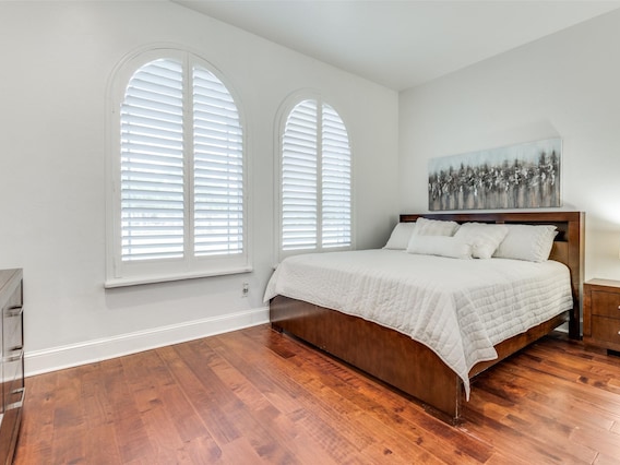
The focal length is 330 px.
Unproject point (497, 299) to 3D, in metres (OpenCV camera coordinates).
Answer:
(1.12, 0.40, 1.92)

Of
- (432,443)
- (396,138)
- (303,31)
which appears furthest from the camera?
(396,138)

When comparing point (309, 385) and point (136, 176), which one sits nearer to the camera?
point (309, 385)

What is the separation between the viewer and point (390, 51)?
341cm

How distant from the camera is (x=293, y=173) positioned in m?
3.42

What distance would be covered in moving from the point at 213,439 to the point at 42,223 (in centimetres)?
186

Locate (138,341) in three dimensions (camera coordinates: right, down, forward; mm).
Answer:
(-1344, 851, 2620)

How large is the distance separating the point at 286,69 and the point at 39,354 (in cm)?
317

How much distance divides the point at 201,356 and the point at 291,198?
1.70 meters

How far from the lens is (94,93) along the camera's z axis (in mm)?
2429

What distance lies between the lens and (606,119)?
274 centimetres

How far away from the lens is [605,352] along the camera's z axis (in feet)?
8.11

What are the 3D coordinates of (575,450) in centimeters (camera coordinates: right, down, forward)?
(117, 96, 141)

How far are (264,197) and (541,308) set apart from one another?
97.6 inches

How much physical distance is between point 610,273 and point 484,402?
1.94 metres

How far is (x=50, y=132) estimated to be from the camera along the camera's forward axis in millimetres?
2308

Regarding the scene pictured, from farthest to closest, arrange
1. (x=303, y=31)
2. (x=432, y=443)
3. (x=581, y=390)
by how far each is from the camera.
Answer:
(x=303, y=31) > (x=581, y=390) > (x=432, y=443)

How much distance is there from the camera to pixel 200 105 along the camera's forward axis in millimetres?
2846

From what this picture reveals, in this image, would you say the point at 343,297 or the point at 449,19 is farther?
the point at 449,19

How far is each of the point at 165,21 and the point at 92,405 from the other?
9.20 feet

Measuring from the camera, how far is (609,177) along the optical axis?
2.73m

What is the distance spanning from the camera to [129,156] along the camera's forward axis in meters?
2.54

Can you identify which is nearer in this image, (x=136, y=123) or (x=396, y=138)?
(x=136, y=123)
